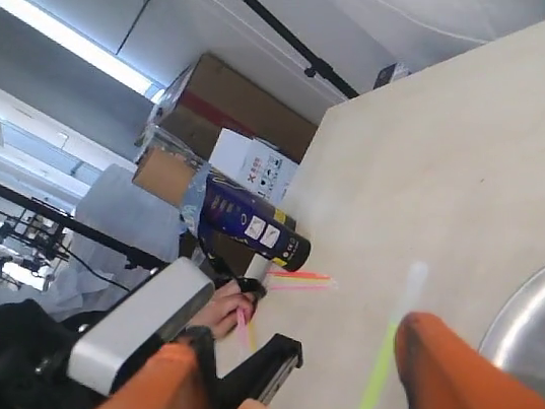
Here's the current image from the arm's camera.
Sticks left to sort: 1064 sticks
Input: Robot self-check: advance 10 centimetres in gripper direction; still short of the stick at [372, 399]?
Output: Yep.
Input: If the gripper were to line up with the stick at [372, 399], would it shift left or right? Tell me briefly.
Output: Right!
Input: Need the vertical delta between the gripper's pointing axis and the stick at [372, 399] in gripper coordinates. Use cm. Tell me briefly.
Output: A correction of 25.8 centimetres down.
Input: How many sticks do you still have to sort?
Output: I still have 1064 sticks to sort.
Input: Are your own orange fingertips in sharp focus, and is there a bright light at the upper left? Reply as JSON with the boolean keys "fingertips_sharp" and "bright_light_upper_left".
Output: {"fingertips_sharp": false, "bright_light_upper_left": true}
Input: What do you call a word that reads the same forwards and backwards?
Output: A palindrome
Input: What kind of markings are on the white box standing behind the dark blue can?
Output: Small black printed symbols
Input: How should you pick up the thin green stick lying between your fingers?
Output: Close your fingers gently around its middle so that it doesn't bend or slip.
